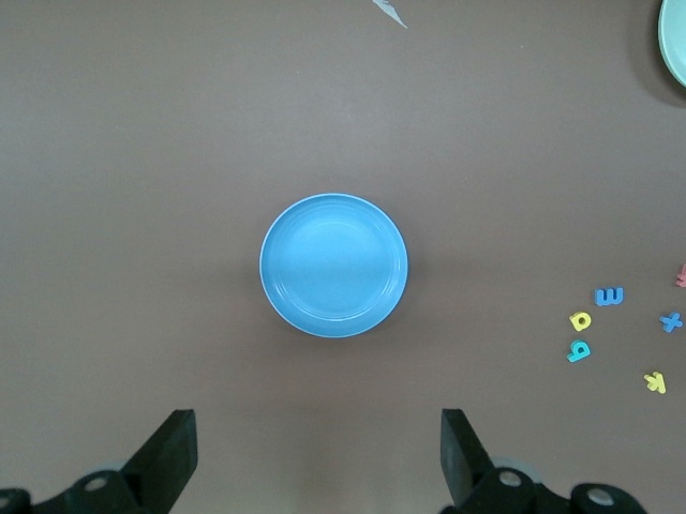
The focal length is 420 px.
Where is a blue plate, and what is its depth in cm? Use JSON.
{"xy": [334, 254], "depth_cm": 57.0}
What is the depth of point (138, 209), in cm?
56.2
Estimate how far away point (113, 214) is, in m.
0.56
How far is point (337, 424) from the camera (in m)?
0.62
